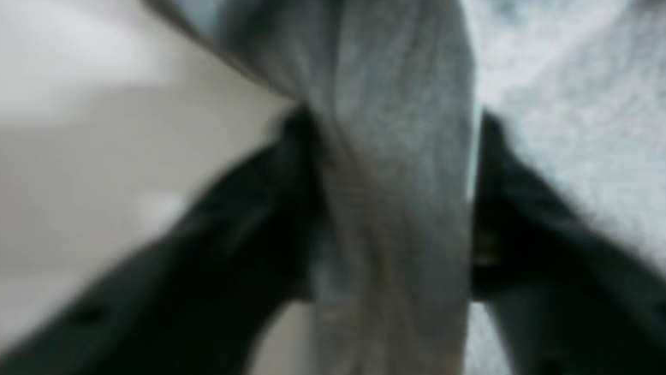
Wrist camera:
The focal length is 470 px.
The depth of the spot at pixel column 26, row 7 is 123 mm.
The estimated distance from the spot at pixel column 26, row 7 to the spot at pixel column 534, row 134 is 135 mm.
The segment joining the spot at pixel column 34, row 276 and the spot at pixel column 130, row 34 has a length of 71 mm.
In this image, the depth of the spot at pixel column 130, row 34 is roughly 121 mm.
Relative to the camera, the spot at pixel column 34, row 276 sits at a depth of 137 mm.
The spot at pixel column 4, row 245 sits 135 mm from the camera.
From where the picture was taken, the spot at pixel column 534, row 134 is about 122 mm away.
